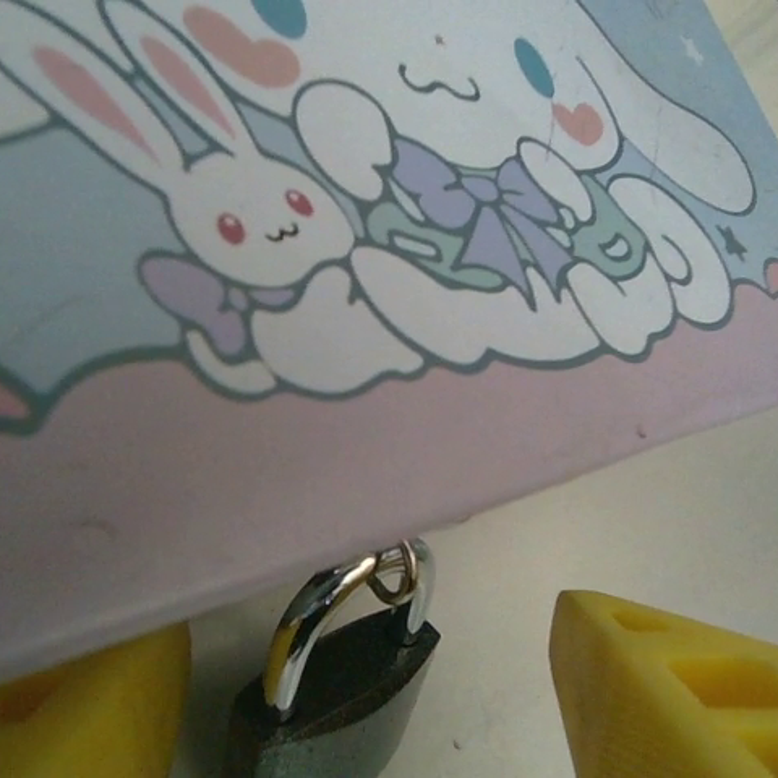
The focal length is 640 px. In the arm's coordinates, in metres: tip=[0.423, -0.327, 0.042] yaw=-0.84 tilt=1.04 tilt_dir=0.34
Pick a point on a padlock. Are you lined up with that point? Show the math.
Padlock: at (326, 696)
Spot straight below the gripper: (350, 629)
Gap right in the picture ≈ -0.005 m
Gap up in the picture ≈ -0.009 m
Picture right, in the arm's axes = (cos(yaw), sin(yaw)) = (cos(-0.84), sin(-0.84)) = (0.667, -0.745)
Picture up, in the arm's axes = (-sin(yaw), cos(yaw)) = (0.745, 0.667)
Move = gap right × picture right + gap up × picture up = -0.005 × (0.667, -0.745) + (-0.009) × (0.745, 0.667) = (-0.010, -0.002) m
Target = tip + move = (0.423, -0.327) + (-0.010, -0.002) = (0.413, -0.329) m
Distance to move = √((-0.010)² + (-0.002)²) = 0.010 m
Lined up (within 0.02 m)? 0.010 < 0.02, so yes
